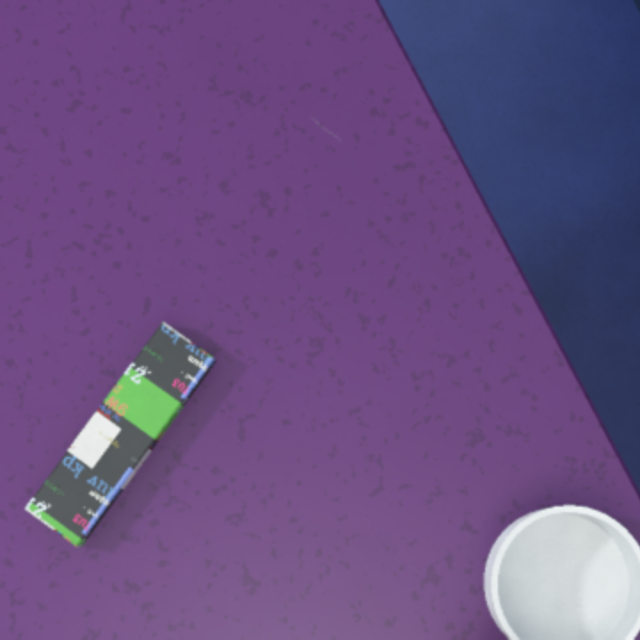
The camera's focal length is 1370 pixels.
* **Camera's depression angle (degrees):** 81
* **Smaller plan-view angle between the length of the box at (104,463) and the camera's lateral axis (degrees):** 55
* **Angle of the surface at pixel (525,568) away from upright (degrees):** 90
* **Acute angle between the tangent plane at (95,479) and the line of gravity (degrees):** 90
